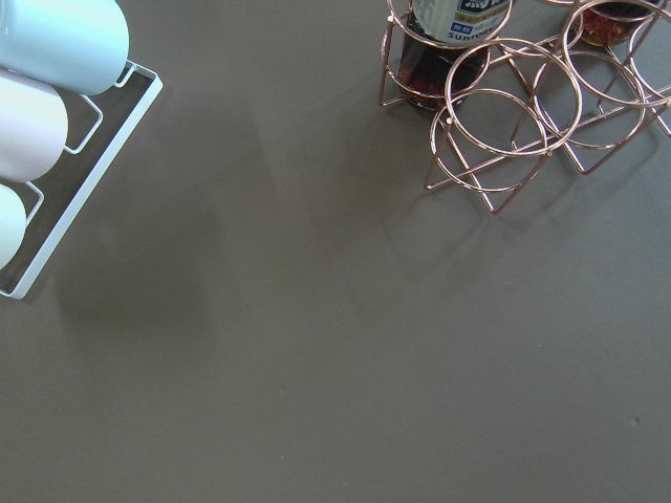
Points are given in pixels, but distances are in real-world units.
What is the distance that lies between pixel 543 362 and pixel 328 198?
21.6cm

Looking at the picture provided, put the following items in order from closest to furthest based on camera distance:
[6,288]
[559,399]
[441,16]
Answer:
[441,16], [559,399], [6,288]

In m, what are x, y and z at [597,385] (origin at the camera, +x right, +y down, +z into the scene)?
(0.200, 0.100, 0.373)

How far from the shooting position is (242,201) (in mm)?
418

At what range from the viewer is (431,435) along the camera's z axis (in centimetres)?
36.5

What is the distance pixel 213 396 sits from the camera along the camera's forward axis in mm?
375

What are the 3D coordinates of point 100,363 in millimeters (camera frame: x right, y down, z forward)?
(-185, 86, 383)

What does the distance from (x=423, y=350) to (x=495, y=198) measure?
0.473 feet

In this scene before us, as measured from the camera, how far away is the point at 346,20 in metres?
0.465

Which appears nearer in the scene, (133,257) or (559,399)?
(559,399)

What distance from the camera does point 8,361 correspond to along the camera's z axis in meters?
0.385

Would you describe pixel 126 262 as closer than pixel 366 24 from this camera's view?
Yes

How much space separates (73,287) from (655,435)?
1.537ft

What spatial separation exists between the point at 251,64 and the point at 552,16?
28.9 cm

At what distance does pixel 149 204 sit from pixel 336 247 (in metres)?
0.165

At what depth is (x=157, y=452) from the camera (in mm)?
365

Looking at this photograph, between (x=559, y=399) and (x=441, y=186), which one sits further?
(x=441, y=186)

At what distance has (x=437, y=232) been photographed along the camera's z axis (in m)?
0.408

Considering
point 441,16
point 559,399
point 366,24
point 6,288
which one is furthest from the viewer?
point 366,24

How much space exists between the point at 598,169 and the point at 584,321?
135mm

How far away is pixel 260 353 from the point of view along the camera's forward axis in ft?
1.257

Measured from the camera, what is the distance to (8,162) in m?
0.322

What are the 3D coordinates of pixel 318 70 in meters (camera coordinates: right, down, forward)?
(-0.017, -0.170, 0.451)
